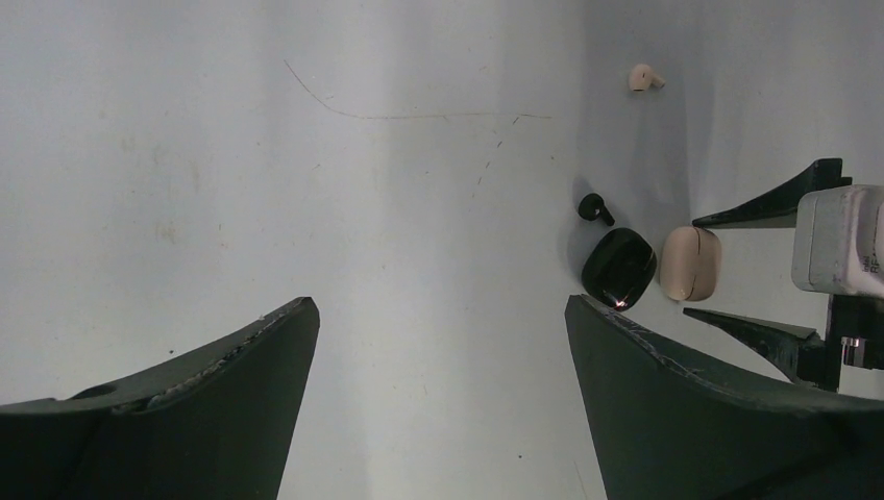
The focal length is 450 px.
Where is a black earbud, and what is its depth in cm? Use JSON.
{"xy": [590, 208], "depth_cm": 29.8}
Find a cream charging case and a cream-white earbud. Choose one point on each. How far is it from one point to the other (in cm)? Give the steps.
Cream charging case: at (691, 249), depth ≈ 31.2 cm
Cream-white earbud: at (642, 77), depth ≈ 30.5 cm
Gap across the image ≈ 12.3 cm
Depth gap = 31.2 − 30.5 = 0.7 cm
Straight-line distance = √(gap across the image² + depth gap²) = √(12.3² + 0.7²) = 12.3 cm
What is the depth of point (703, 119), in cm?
33.8
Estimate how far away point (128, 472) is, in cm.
6.3
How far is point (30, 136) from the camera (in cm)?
20.3
